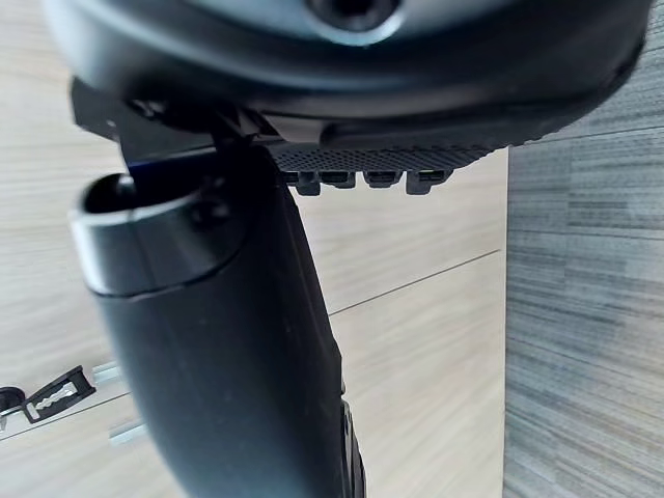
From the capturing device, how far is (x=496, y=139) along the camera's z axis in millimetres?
62

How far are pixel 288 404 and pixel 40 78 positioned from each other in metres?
0.311

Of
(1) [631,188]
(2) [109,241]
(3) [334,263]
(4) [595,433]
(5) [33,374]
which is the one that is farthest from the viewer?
(4) [595,433]

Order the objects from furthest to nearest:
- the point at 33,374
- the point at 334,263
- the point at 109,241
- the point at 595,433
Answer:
the point at 595,433, the point at 334,263, the point at 33,374, the point at 109,241

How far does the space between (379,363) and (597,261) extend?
1.561 feet

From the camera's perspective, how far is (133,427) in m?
0.288

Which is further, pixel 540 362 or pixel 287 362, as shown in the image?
pixel 540 362

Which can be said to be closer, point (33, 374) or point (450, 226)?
point (33, 374)

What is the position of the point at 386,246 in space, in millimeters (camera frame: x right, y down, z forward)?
(73, -15, 471)

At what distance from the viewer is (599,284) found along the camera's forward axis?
607 mm

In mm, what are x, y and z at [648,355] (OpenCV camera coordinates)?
(564, 177, 562)

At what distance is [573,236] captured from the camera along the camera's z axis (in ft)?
2.057

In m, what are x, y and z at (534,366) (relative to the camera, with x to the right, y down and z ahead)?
(0.458, 0.255, 0.734)

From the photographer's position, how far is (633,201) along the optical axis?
0.544 metres

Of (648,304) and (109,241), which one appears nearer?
(109,241)

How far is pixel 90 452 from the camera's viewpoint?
0.269m

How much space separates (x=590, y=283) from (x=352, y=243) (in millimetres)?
519

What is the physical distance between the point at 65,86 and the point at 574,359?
0.897m

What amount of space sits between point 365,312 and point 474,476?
23.32 inches

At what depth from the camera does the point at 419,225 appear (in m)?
0.516

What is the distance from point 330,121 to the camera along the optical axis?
0.181ft

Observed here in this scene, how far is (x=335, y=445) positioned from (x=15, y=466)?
1.061 feet

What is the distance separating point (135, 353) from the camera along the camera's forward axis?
52mm
